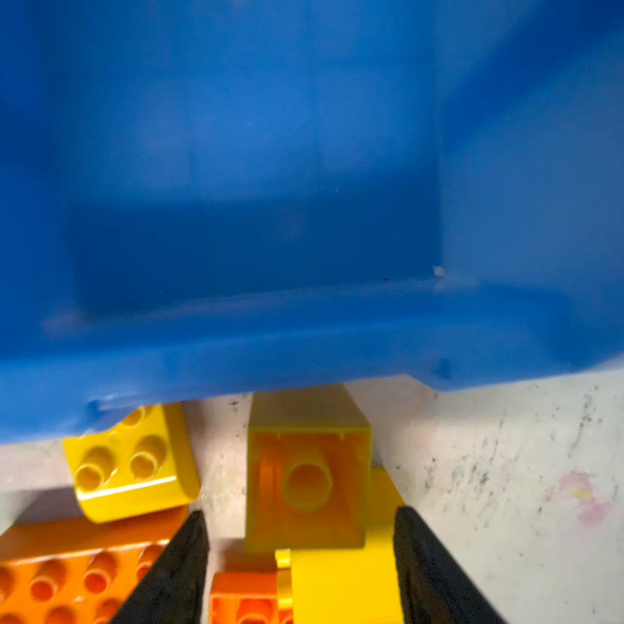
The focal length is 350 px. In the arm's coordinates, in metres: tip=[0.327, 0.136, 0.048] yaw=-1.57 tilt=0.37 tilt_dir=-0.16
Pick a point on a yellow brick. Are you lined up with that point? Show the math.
Yellow brick: pixel (131, 464)
Going straight down, the gripper lands at: (294, 522)
Gap right in the image ≈ -0.050 m
Gap up in the image ≈ 0.007 m
Image right, in the arm's axes = (cos(yaw), sin(yaw)) = (cos(-1.57), sin(-1.57)) = (0.001, -1.000)
Image up, in the arm's axes = (-sin(yaw), cos(yaw)) = (1.000, 0.001)
Move = gap right * image right + gap up * image up = -0.050 * (0.001, -1.000) + 0.007 * (1.000, 0.001) = (0.007, 0.050) m
New position = tip + move = (0.327, 0.136) + (0.007, 0.050) = (0.334, 0.186) m
Length of the move = sqrt(0.007^2 + 0.050^2) = 0.050 m
Lined up (within 0.02 m)? 0.050 >= 0.02, so no
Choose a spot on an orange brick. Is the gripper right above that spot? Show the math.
Orange brick: pixel (71, 567)
Going straight down, the gripper lands at: (294, 522)
Gap right in the image ≈ -0.073 m
Gap up in the image ≈ -0.028 m
Image right, in the arm's axes = (cos(yaw), sin(yaw)) = (cos(-1.57), sin(-1.57)) = (0.001, -1.000)
Image up, in the arm's axes = (-sin(yaw), cos(yaw)) = (1.000, 0.001)
Move = gap right * image right + gap up * image up = -0.073 * (0.001, -1.000) + (-0.028) * (1.000, 0.001) = (-0.028, 0.073) m
New position = tip + move = (0.327, 0.136) + (-0.028, 0.073) = (0.299, 0.209) m
Length of the move = sqrt((-0.028)^2 + 0.073^2) = 0.078 m
Lined up (within 0.02 m)? 0.078 >= 0.02, so no
